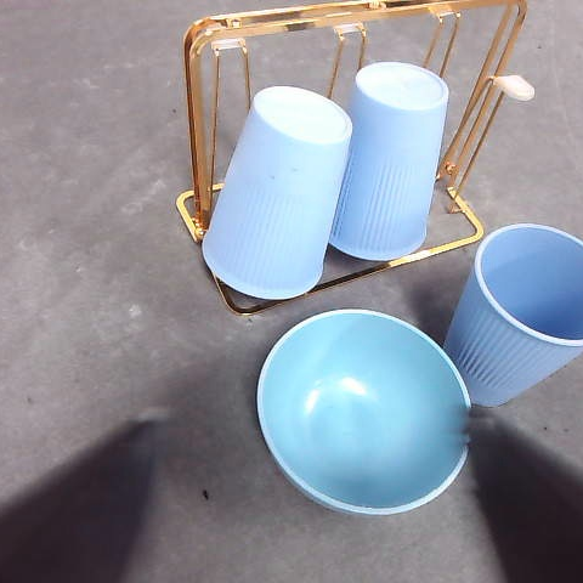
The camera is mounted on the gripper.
Suppose someone pokes the cup so it slides left in the picture; does it go away from the centre or toward the centre of the frame?
Toward the centre
If the gripper must move toward the cup, should it shift right or left in the camera image?
Right
